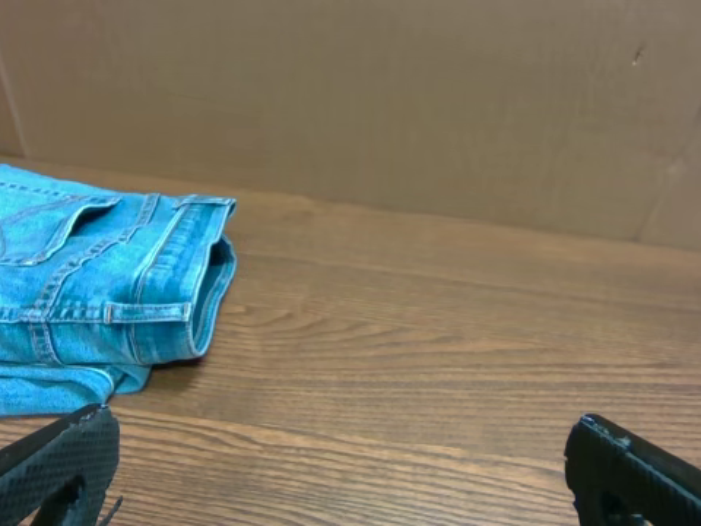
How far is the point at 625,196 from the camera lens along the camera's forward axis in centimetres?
59.9

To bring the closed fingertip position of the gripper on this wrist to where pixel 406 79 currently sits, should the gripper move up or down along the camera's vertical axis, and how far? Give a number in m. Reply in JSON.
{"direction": "up", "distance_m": 0.242}

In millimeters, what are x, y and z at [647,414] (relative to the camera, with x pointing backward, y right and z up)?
(-351, 220, -112)

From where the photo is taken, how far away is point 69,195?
0.412 m

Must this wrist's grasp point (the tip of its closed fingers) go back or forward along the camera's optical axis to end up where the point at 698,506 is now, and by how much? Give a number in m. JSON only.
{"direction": "back", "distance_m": 0.033}

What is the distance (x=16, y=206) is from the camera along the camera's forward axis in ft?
1.259

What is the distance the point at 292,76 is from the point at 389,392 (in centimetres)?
38.2

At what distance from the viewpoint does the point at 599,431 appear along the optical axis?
0.086 metres

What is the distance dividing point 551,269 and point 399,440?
0.318 m

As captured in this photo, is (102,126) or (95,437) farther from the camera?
(102,126)

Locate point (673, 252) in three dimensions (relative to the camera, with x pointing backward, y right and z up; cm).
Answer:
(-61.8, 42.3, 1.4)

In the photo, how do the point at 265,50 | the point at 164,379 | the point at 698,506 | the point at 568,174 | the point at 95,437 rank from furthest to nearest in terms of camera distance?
the point at 568,174
the point at 265,50
the point at 164,379
the point at 95,437
the point at 698,506

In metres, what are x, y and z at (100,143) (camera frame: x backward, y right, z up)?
(-0.605, -0.322, 0.153)

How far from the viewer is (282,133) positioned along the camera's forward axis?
22.87 inches

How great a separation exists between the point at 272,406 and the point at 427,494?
0.111m

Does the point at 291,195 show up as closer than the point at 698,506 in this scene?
No

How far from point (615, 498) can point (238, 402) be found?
26.5 cm

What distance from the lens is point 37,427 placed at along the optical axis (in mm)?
274

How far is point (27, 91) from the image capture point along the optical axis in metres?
0.575

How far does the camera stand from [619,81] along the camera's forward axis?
0.528 m

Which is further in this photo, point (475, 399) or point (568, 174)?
point (568, 174)

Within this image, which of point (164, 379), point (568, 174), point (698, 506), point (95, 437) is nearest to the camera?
point (698, 506)

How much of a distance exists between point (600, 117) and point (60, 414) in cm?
59.7

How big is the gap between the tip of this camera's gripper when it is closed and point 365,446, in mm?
215

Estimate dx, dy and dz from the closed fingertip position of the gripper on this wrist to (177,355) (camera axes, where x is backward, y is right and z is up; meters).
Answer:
(-0.202, -0.107, -0.025)

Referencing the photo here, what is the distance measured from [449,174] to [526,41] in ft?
0.550

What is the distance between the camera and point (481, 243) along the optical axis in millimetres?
568
